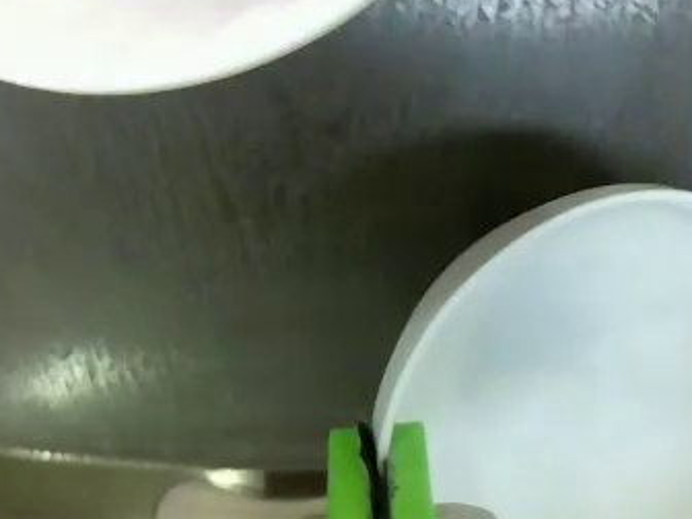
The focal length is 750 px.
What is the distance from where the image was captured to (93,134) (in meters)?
0.195

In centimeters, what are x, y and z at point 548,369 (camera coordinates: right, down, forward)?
(4.5, 2.5, 16.0)

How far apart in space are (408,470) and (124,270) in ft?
0.396

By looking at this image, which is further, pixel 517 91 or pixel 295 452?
pixel 295 452

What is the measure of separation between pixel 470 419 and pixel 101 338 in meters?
0.118

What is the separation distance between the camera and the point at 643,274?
0.487ft

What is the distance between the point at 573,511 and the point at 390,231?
0.292 ft

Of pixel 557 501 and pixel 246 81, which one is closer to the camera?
pixel 557 501

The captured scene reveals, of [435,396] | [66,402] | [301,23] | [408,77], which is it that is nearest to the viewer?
[301,23]

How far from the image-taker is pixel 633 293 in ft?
0.495

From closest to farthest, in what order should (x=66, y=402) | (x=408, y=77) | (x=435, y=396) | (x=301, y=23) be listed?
1. (x=301, y=23)
2. (x=435, y=396)
3. (x=408, y=77)
4. (x=66, y=402)

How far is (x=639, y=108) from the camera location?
0.626 ft

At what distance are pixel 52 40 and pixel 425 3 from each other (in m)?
0.120

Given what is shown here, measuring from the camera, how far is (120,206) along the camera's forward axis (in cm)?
20.4

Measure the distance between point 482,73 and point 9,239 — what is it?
0.474 ft

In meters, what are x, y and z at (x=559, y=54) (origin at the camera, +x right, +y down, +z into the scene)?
(0.056, -0.053, 0.186)

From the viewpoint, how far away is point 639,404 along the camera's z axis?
0.162 metres

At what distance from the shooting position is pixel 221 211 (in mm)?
204

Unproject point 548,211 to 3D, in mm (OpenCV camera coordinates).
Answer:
(38, -9, 135)

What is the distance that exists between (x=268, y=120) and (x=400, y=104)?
3.5cm

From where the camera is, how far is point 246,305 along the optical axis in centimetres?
21.5

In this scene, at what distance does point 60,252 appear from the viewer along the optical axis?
0.687ft

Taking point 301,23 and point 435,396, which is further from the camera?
point 435,396
